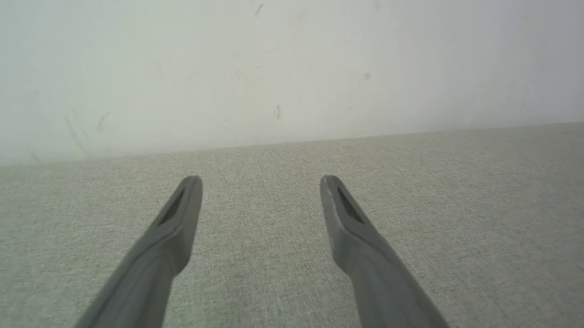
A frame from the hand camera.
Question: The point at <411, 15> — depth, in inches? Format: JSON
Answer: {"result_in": 14.6}

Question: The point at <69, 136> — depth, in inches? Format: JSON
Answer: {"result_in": 13.0}

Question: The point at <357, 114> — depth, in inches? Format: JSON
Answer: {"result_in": 17.1}

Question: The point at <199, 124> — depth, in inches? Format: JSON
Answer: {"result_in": 14.6}

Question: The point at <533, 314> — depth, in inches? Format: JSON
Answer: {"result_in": 5.7}

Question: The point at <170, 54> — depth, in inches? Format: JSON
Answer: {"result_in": 12.3}

